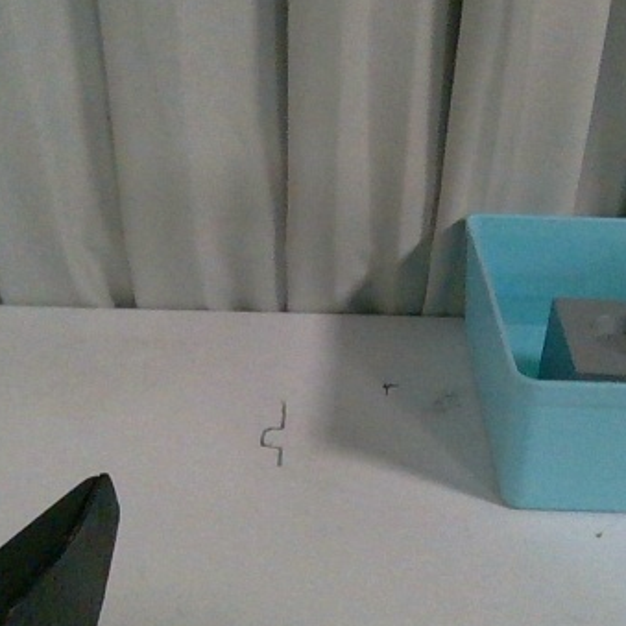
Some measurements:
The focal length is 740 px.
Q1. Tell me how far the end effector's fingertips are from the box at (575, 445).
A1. The gap is 35.3 centimeters.

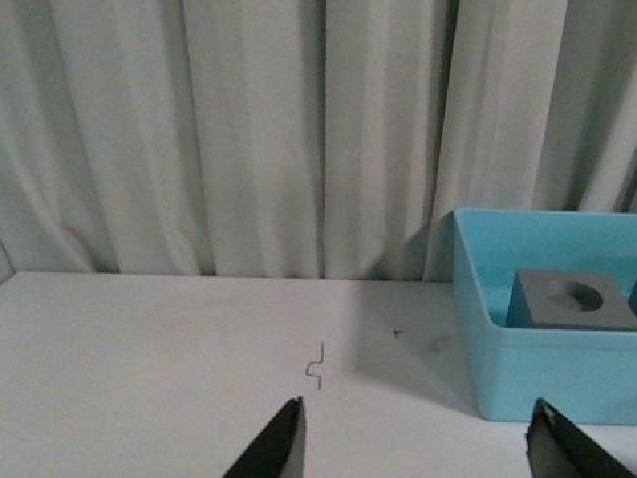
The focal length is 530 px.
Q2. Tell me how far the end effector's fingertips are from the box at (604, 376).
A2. The gap is 37.8 centimeters.

